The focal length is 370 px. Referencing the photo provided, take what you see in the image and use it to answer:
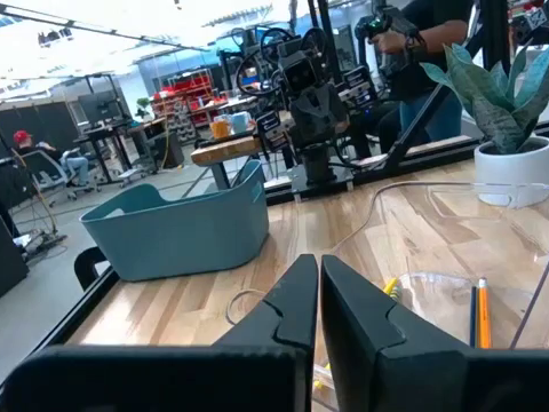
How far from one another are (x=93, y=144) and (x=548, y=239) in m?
5.530

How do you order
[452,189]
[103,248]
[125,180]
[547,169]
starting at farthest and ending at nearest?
[125,180] > [452,189] > [103,248] > [547,169]

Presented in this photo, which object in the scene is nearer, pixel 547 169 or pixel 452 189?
pixel 547 169

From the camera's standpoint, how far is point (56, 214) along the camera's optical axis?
520.8 centimetres

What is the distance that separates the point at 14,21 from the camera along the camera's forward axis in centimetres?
464.7

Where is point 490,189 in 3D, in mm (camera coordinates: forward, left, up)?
(518, -311, 24)

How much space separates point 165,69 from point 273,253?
17.056 ft

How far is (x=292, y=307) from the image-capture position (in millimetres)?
72

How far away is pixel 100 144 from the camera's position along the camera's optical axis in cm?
531.2

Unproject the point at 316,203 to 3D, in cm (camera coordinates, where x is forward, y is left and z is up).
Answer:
(72.7, -8.3, 0.5)

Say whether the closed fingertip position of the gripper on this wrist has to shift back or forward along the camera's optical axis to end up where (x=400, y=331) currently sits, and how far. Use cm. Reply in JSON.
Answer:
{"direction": "back", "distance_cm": 4.6}

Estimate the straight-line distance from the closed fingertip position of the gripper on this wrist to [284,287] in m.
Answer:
0.029

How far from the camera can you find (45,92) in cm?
509.7

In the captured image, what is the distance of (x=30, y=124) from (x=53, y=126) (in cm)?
29.1

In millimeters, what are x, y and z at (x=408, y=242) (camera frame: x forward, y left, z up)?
(491, -181, -49)

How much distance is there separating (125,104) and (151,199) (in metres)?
5.054

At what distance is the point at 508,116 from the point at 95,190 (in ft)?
19.620

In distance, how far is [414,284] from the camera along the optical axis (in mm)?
402

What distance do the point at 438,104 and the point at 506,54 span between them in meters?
0.145

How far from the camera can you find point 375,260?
47.0 centimetres

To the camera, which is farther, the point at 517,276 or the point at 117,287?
the point at 117,287

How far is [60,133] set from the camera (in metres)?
5.010

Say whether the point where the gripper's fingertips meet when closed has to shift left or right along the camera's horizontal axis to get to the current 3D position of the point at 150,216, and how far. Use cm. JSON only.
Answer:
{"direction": "left", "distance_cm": 18.5}

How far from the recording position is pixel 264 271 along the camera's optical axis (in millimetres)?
523

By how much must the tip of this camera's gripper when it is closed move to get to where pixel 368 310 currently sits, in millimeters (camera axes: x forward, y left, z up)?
(-38, -4, 0)

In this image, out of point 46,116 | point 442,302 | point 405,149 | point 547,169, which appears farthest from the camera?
point 46,116

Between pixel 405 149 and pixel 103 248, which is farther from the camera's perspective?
pixel 405 149
